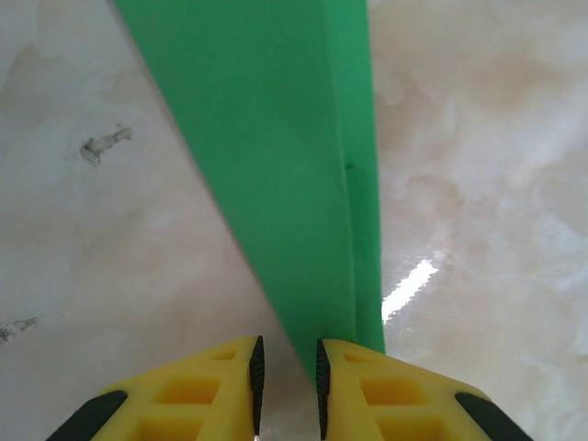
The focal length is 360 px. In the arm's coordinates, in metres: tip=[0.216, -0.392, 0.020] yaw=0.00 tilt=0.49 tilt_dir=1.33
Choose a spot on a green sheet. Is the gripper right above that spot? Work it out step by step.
Green sheet: at (272, 123)
Going straight down, the gripper lands at: (288, 348)
Error right in the image ≈ -0.005 m
Error up in the image ≈ 0.060 m
Image right, in the arm's axes = (cos(yaw), sin(yaw)) = (cos(0.00), sin(0.00)) = (1.000, 0.000)
Image up, in the arm's axes = (-sin(yaw), cos(yaw)) = (0.000, 1.000)
Move = error right × image right + error up × image up = -0.005 × (1.000, 0.000) + 0.060 × (0.000, 1.000) = (-0.005, 0.060) m
New position = tip + move = (0.216, -0.392) + (-0.005, 0.060) = (0.211, -0.332) m
Distance to move = √((-0.005)² + 0.060²) = 0.060 m
Lined up (within 0.02 m)? 0.060 ≥ 0.02, so no
